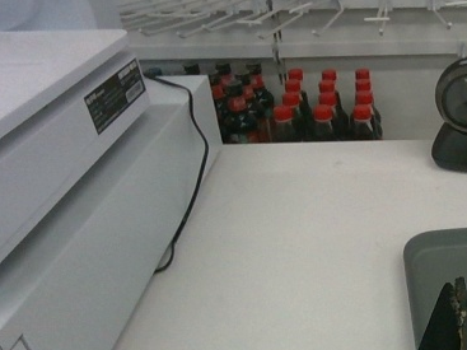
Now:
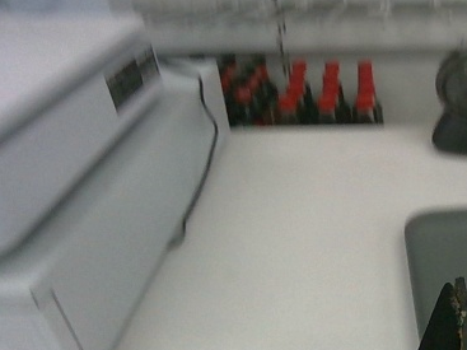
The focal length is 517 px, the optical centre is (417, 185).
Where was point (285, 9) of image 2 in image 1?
[281, 15]
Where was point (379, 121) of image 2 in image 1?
[377, 131]
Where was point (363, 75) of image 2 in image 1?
[360, 84]
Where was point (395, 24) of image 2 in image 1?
[393, 31]
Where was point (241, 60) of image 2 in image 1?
[235, 68]
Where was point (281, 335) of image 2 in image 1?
out of view
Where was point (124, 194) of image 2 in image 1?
[105, 221]
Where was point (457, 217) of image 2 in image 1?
[459, 237]
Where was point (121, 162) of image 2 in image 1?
[102, 186]
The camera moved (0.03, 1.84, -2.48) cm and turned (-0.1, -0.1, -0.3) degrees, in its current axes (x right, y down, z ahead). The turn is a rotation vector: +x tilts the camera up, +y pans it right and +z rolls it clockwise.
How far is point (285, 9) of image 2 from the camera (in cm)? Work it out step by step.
Match in image 1: (281, 15)
Lens distortion: small
With the camera's turn undone = (281, 15) rotated by (0.1, 0.1, 0.3) degrees = (283, 13)
Shift in y = 13 − 9 = 4 px, too small to triangulate
Depth ≈ 105.8 cm
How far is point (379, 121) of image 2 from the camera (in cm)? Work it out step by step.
Match in image 1: (377, 131)
Lens distortion: small
With the camera's turn undone = (377, 131) rotated by (0.1, 0.1, 0.3) degrees = (378, 130)
Shift in y = 130 − 121 = 9 px, too small to triangulate
Depth ≈ 95.2 cm
